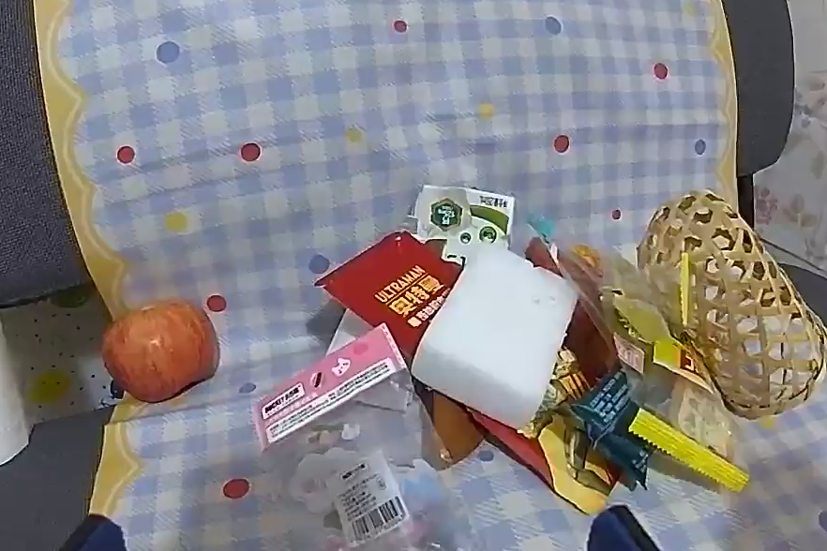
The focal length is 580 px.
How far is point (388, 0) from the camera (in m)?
0.34
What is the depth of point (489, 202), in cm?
37.4
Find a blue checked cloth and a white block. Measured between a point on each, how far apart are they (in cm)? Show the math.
Blue checked cloth: pixel (281, 61), depth ≈ 33.7 cm
White block: pixel (495, 335), depth ≈ 29.4 cm
Difference in the image plane ≈ 21.8 cm
Depth difference = 33.7 − 29.4 = 4.3 cm
Distance = √(difference in the image plane² + depth difference²) = √(21.8² + 4.3²) = 22.2 cm
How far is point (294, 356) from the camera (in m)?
0.43
